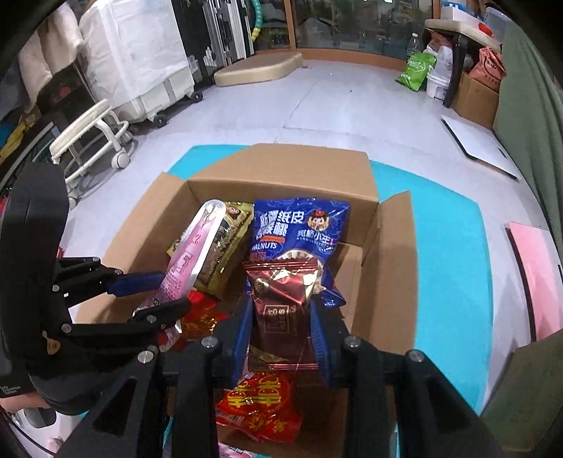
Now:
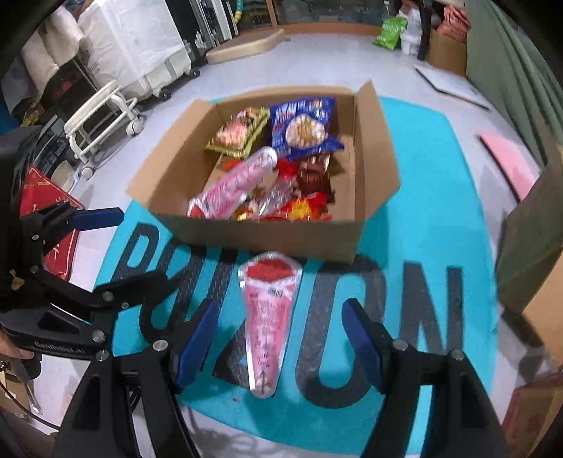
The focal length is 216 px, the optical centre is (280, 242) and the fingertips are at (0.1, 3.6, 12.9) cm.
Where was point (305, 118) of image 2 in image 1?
[300, 250]
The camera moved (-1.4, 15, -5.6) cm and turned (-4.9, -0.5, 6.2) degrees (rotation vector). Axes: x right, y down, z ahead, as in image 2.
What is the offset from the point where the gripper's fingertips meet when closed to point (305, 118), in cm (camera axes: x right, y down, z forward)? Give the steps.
In image 1: (300, 250)
Lens distortion: too large to triangulate
Depth ≈ 24.7 cm
Right of the camera ≈ 3.3 cm
Down from the camera ≈ -16.1 cm
Offset = (right, down, depth) - fingertips = (3.3, -16.1, 24.7) - (0.1, 3.6, 12.9) = (3.2, -19.7, 11.8) cm
Would closing now pinch that exact spot? no
